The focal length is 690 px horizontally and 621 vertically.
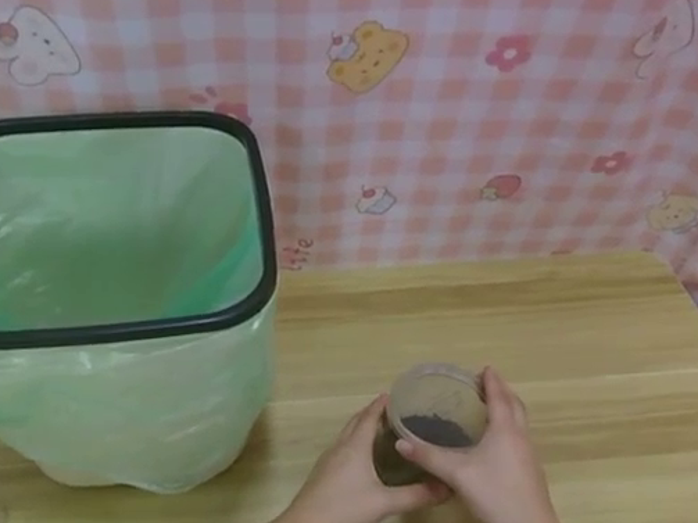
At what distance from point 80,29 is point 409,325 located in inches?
17.58

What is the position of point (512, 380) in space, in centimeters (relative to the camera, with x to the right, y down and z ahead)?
(16.1, 13.1, 70.1)

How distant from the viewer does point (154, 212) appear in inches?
20.98

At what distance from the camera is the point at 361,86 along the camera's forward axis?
0.580 metres

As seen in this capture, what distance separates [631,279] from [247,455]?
1.562 feet

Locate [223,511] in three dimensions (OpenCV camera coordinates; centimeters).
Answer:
(-10.3, 23.0, 56.6)

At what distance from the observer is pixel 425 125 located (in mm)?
628

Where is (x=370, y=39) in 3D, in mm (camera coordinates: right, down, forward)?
(16, -193, 545)

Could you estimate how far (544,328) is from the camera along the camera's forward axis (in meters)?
0.737

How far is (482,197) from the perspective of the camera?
2.343 feet

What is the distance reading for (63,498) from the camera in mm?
561

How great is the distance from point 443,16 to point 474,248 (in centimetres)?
31.4

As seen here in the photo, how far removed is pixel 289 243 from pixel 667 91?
388 millimetres

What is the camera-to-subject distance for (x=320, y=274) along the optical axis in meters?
0.772

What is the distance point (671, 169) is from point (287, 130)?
392 millimetres

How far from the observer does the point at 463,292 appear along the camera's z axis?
30.12 inches

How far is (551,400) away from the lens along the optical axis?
2.237 feet
